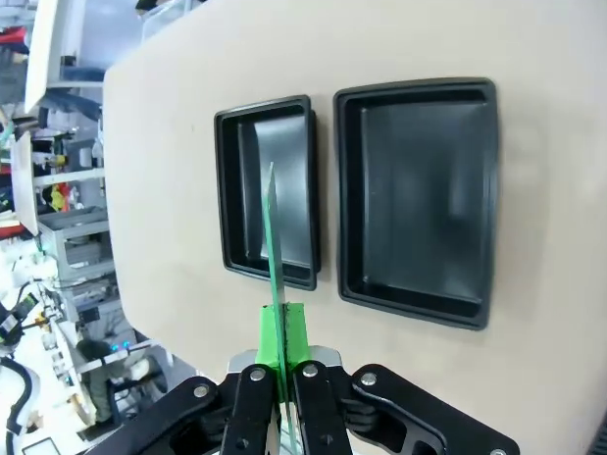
- distance from camera to the trays at column 225, row 190: 16 in
- pixel column 249, row 116 camera range: 15 in
- Euclidean distance the trays at column 225, row 190 to pixel column 65, row 409: 103 in
- depth gap pixel column 106, row 383 vs pixel column 65, row 409: 12 in
- range to pixel column 279, row 328: 5 in
- pixel column 340, row 319 depth estimate: 14 in
- pixel column 504, row 75 z-depth: 9 in
